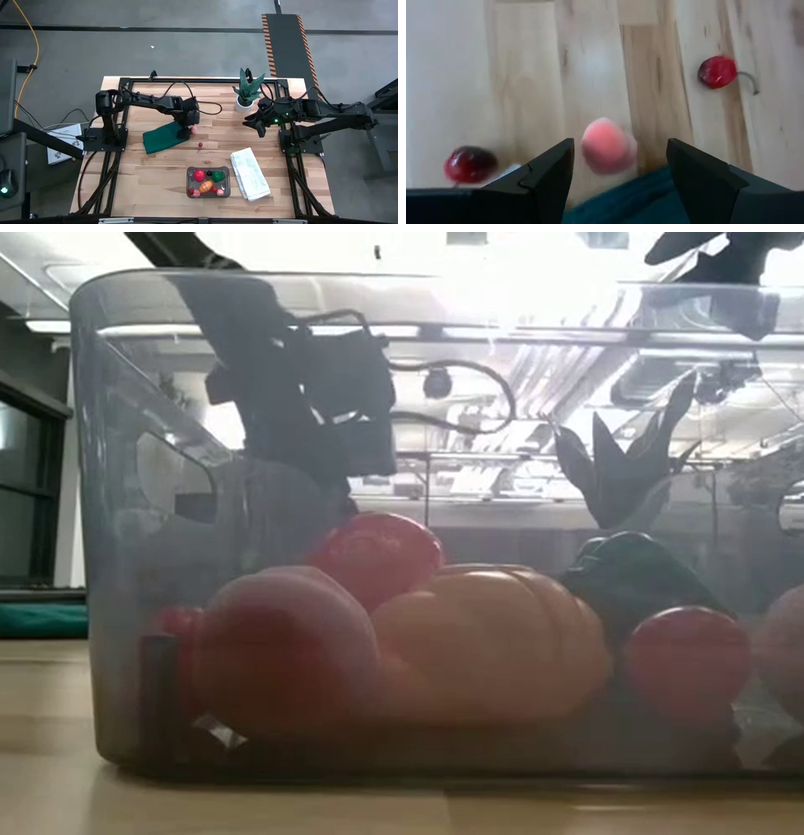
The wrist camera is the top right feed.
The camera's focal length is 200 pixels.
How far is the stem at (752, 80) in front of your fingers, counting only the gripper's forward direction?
Around 5.8 cm to go.
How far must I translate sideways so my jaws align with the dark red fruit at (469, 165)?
Approximately 8.2 cm left.
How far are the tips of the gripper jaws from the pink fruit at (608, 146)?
The gap is 0.9 cm.
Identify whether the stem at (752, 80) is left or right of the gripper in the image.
Right, that's it.
